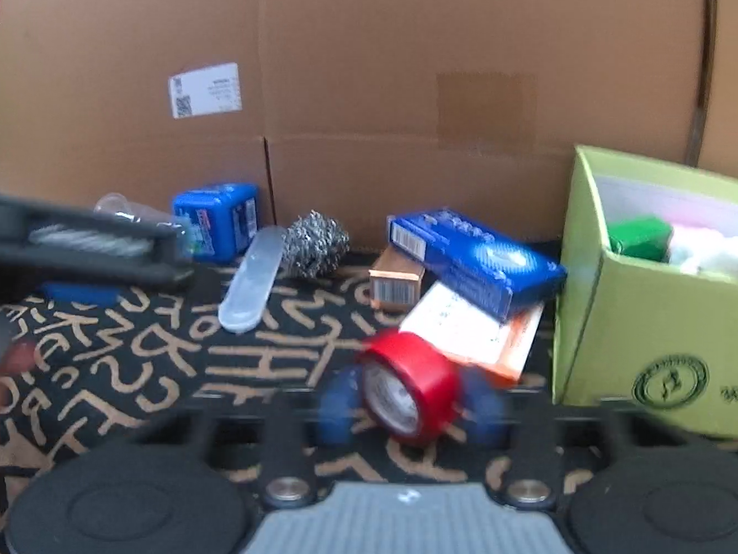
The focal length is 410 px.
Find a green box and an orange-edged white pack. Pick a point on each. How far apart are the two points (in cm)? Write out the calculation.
Green box: pixel (682, 344), depth: about 13.2 cm
Orange-edged white pack: pixel (473, 338), depth: about 20.1 cm
Offset across the image: about 7.5 cm
Depth offset = 20.1 - 13.2 = 6.9 cm
Straight-line distance = sqrt(offset across the image^2 + depth offset^2) = sqrt(7.5^2 + 6.9^2) = 10.2 cm
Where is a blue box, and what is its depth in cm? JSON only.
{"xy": [473, 257], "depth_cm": 23.3}
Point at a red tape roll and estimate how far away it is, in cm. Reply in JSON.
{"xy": [412, 387], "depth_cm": 12.7}
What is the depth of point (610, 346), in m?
0.145
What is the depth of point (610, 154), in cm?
24.7
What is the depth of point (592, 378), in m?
0.155
